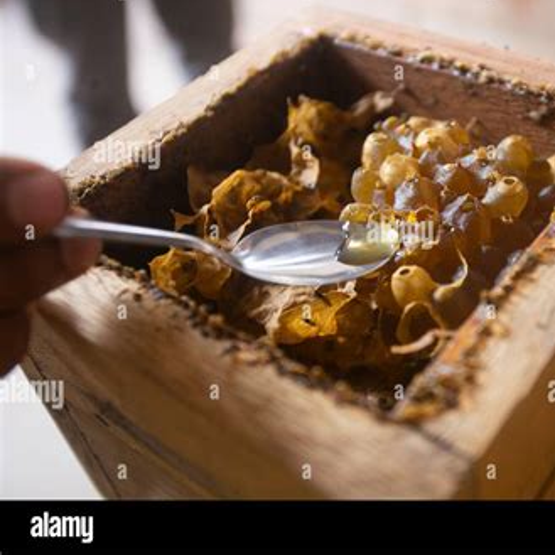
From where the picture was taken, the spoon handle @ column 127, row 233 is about 16.6 inches away.
